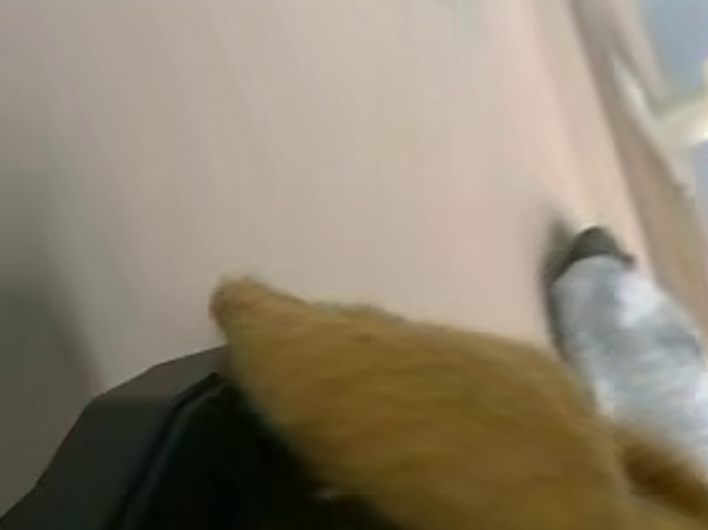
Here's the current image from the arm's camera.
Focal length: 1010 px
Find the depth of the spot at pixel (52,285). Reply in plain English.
Approximately 11.1 cm.
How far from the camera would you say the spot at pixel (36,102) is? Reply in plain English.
12.1 cm from the camera.
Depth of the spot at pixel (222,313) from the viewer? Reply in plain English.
The depth is 9.3 cm.
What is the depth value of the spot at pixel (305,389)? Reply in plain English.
About 7.8 cm from the camera.
